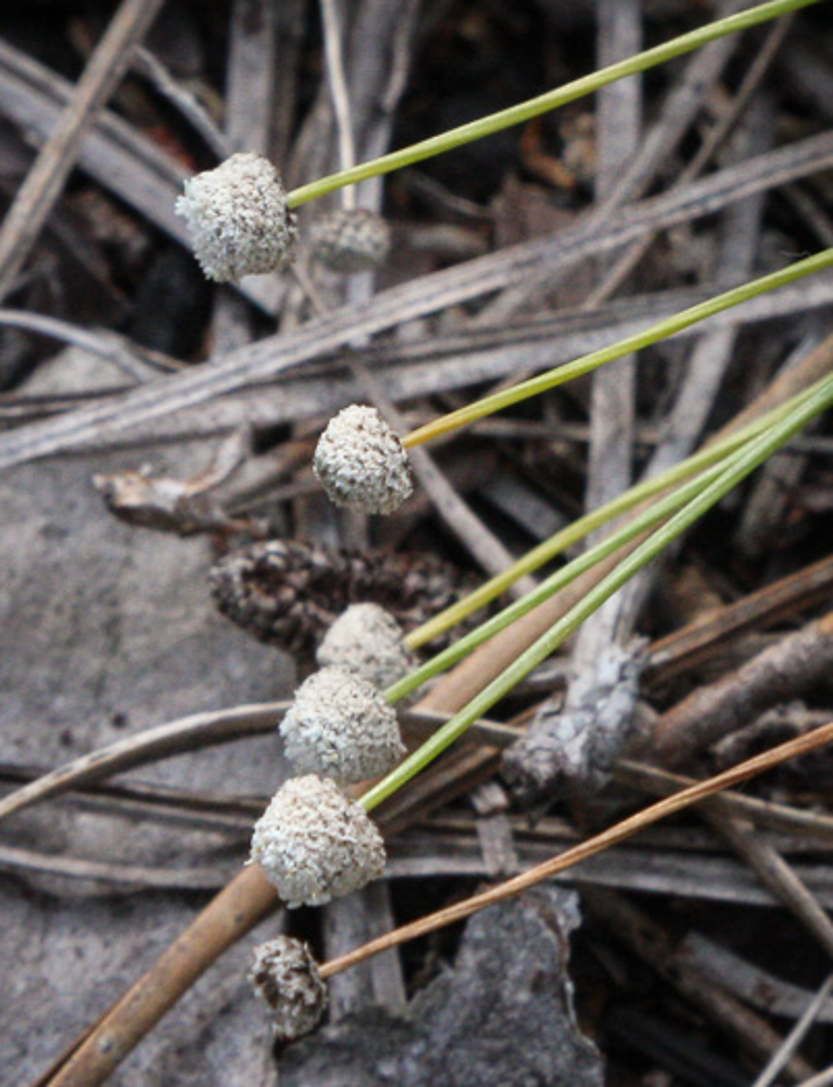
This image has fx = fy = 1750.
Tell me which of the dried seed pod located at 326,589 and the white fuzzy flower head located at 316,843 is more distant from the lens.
The dried seed pod is more distant.
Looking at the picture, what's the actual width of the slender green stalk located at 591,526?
0.1 centimeters wide.
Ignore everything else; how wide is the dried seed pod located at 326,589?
I'd say 0.9 centimeters.
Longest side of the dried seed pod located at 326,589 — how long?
2.2 centimeters or so.
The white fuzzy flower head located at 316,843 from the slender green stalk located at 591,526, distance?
~3.4 centimeters
